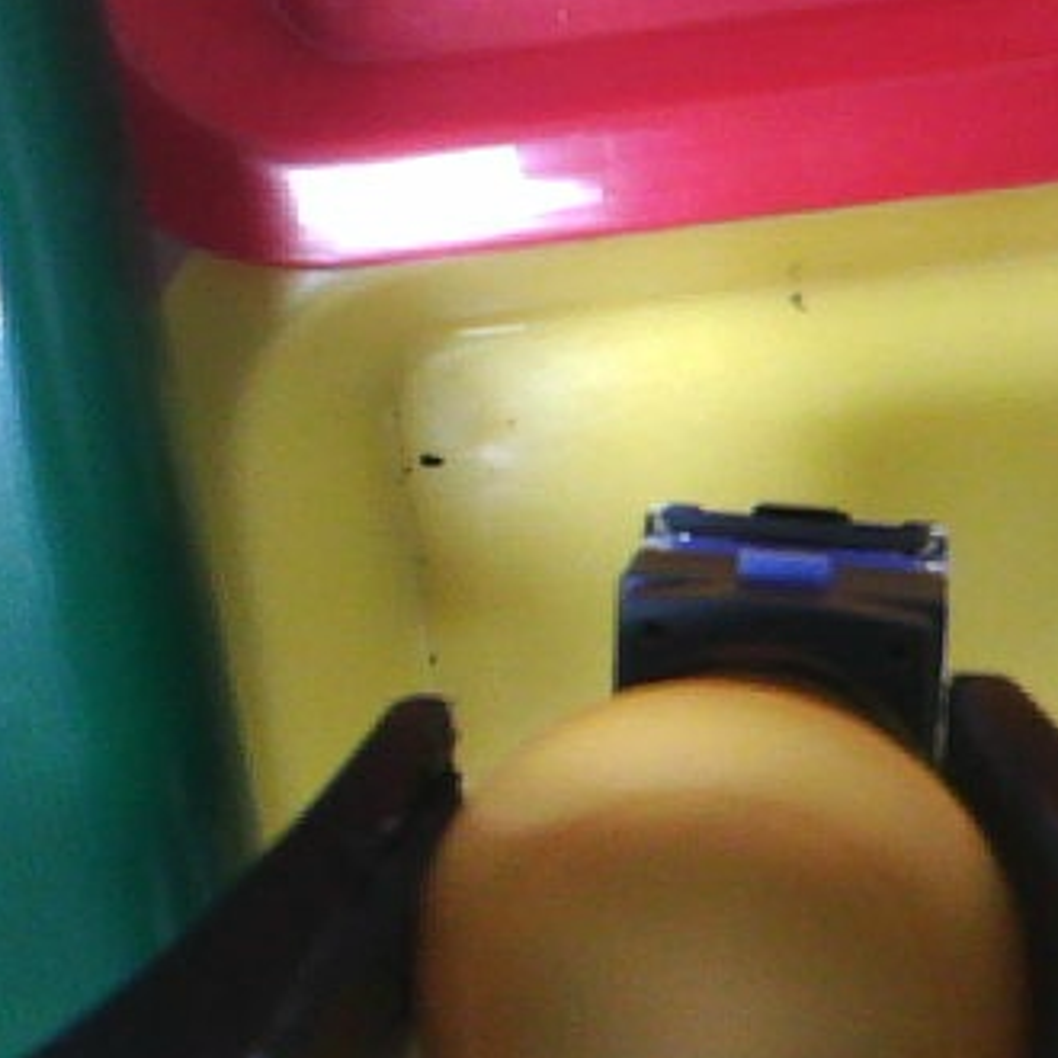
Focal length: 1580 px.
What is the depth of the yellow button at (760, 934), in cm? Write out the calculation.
Physical size ≈ 3.3 cm
Opposite edges: (424, 934), (1017, 934)
Size in the image = 1017 - 424 = 593 px
Depth = focal length · physical size / size in the image = 1580 · 3.3 / 593 = 8.8 cm
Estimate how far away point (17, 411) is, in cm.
13.5
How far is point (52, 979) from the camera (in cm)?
14.1
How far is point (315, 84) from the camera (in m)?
0.187
